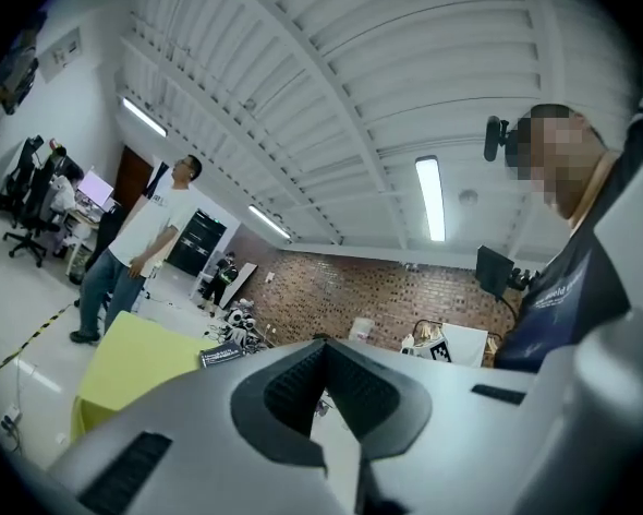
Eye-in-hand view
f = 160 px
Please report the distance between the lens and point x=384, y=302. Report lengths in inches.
about 100.3 inches

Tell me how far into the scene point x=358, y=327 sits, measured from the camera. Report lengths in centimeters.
about 234.7 centimeters

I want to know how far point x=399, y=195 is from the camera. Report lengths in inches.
about 81.9 inches

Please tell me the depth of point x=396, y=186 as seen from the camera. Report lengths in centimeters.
about 195.7 centimeters

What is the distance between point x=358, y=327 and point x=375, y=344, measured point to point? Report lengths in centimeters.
about 38.3 centimeters

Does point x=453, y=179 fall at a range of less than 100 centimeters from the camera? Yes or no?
no

